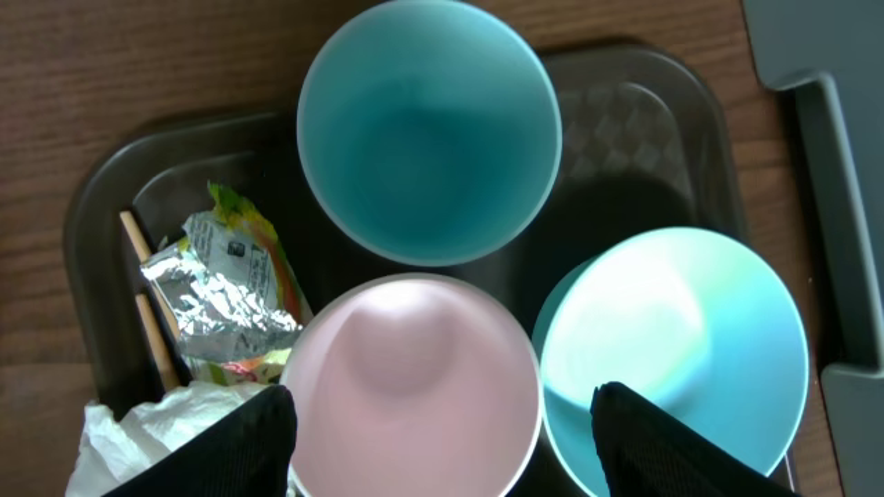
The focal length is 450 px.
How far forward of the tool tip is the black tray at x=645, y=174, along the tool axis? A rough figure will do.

about 151mm

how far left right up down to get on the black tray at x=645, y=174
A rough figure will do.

right by 102mm, up by 6mm

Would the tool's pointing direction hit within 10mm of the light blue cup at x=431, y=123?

no

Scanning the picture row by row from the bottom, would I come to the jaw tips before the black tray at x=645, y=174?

yes

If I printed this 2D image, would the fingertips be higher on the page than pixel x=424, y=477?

yes

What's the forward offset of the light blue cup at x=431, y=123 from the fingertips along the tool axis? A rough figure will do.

about 133mm

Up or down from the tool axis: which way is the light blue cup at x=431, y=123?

up

